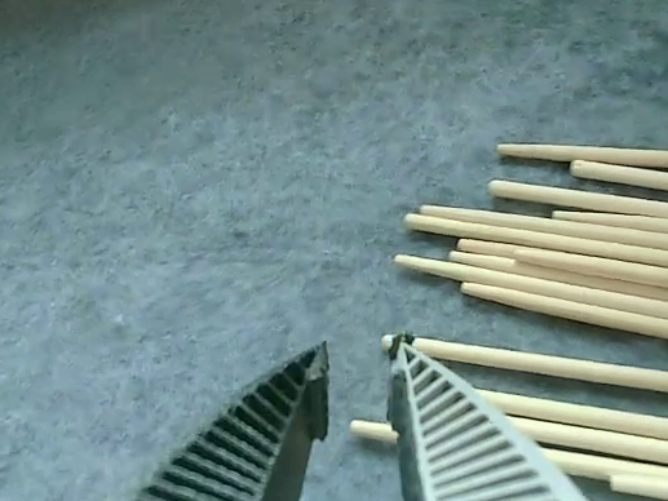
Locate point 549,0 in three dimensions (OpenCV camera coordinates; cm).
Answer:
(9.3, -10.7, 25.3)

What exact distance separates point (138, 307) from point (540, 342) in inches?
6.12

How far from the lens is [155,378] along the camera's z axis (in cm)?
21.8

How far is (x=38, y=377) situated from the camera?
0.237 meters

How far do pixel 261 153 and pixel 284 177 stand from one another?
21 mm

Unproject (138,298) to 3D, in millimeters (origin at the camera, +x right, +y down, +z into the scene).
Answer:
(-80, 20, 241)

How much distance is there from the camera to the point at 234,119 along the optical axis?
11.08 inches

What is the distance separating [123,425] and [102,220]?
105mm

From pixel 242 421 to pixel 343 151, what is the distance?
16.1cm

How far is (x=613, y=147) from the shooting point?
0.199 m

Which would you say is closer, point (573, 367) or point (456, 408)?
point (456, 408)

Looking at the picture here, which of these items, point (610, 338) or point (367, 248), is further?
point (367, 248)

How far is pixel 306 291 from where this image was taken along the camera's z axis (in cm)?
21.6

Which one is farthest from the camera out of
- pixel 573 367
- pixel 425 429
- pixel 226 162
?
pixel 226 162

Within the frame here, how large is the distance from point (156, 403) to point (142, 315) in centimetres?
4.0

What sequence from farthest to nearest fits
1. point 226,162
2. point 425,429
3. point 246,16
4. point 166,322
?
point 246,16 → point 226,162 → point 166,322 → point 425,429

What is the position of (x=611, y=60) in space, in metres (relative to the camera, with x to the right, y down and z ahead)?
(0.107, -0.073, 0.225)

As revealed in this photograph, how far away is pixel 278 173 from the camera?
25.2cm

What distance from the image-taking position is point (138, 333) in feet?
0.761

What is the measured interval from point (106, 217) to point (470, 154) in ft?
0.550

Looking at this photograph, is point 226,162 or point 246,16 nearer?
point 226,162

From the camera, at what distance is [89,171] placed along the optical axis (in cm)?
29.8

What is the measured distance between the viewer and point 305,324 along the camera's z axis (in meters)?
0.209
